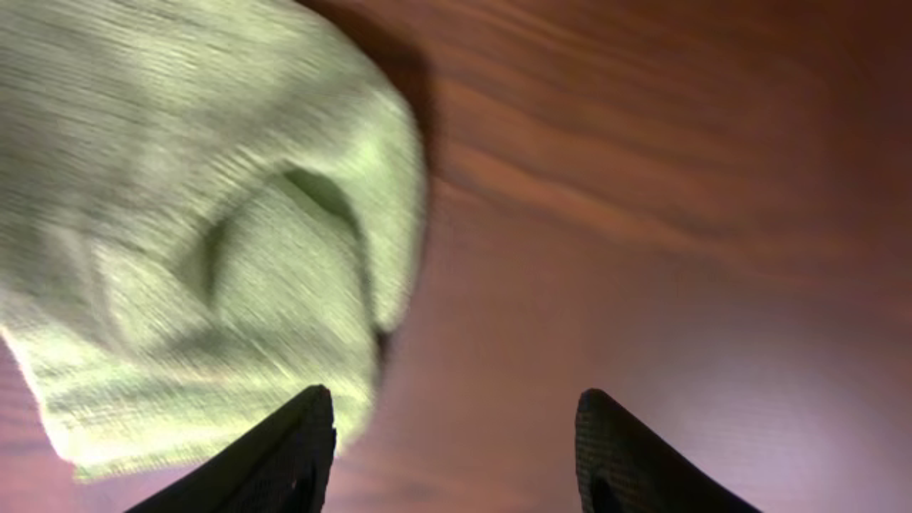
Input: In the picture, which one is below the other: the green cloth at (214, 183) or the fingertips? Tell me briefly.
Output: In the picture, the fingertips are below the green cloth at (214, 183).
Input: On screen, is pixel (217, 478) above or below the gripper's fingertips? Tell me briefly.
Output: In the picture, pixel (217, 478) is below the gripper's fingertips.
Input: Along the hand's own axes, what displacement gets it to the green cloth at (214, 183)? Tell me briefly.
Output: 10.3 centimetres left, 1.7 centimetres up and 12.1 centimetres forward, relative to the hand.
